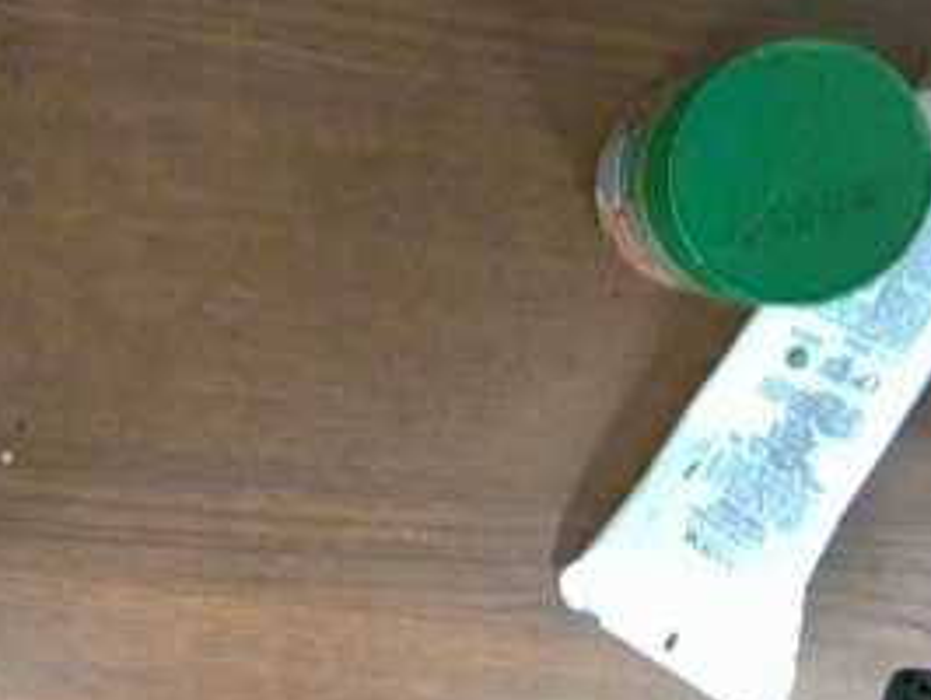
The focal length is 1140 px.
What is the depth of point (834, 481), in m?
0.315
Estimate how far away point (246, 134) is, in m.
0.361
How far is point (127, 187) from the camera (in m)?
0.363
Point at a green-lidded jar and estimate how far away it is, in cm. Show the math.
Pixel: (771, 166)
Edge pixels: (721, 68), (820, 299)
Apparent size = √((820 − 721)² + (299 − 68)²) = 251 px
Physical size ≈ 6.2 cm
Depth = focal length × physical size ÷ apparent size = 1140 × 6.2 ÷ 251 = 28.2 cm
